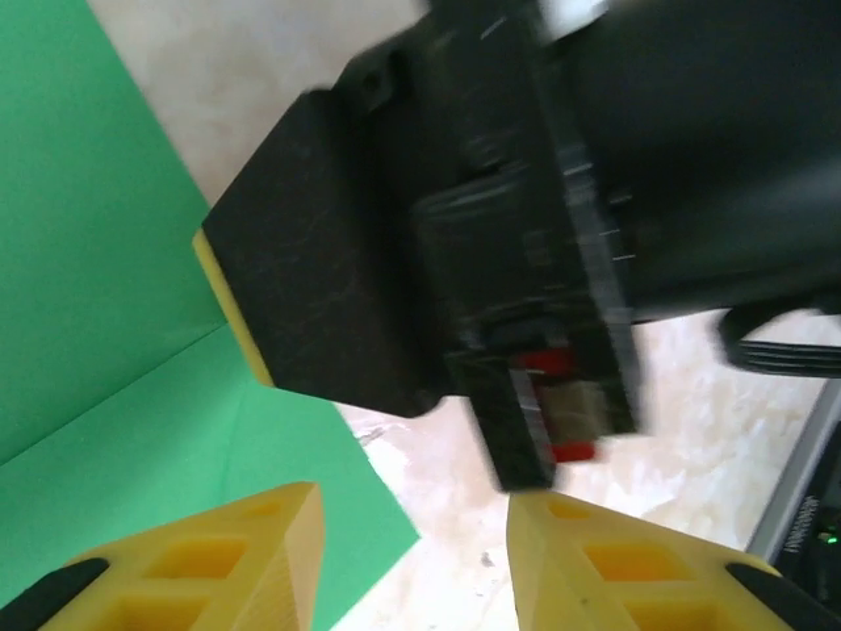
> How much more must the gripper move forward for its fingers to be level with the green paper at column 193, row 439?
around 0.037 m
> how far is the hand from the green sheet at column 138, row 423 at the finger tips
around 0.076 m
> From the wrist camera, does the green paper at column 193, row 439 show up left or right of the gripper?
left
